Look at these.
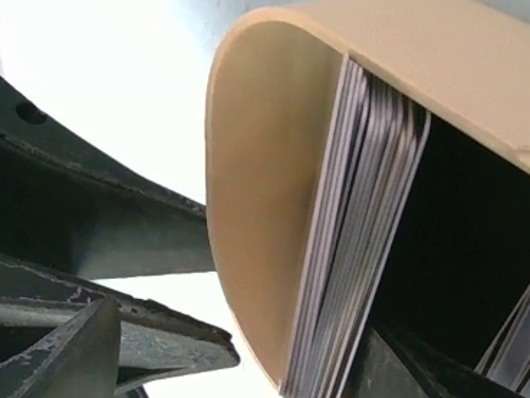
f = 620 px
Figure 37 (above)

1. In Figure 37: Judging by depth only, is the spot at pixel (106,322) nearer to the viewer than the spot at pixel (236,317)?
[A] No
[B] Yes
B
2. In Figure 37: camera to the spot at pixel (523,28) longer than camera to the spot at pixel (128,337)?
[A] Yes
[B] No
B
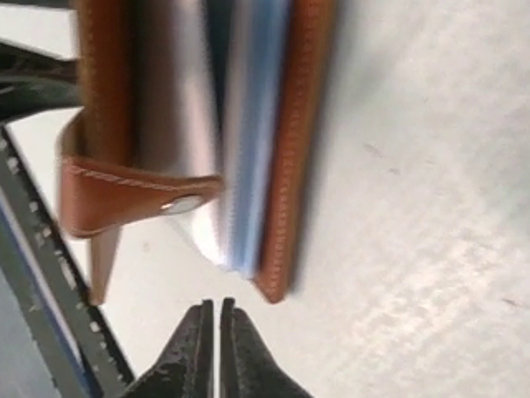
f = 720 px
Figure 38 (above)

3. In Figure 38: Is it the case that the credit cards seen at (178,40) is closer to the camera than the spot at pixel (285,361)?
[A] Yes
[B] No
A
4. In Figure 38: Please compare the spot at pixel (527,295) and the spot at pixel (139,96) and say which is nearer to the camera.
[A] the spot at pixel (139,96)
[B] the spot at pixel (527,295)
B
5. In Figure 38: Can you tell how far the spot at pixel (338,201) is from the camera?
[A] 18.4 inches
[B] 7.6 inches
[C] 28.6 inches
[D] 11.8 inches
B
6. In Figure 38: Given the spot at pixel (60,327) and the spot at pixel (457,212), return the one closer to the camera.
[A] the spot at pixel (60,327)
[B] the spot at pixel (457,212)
B
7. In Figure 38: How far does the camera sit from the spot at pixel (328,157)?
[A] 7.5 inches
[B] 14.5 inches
A
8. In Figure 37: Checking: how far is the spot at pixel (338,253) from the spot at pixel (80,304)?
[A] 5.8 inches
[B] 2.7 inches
B
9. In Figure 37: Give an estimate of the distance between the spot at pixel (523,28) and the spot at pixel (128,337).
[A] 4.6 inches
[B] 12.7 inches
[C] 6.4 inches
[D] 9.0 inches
A
